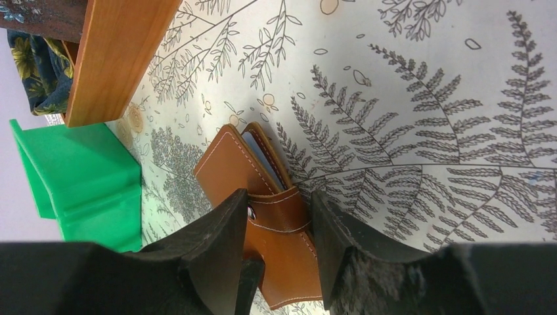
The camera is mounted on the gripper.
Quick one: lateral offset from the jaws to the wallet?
The sideways correction needed to align the end effector with the wallet is 2.3 cm left.
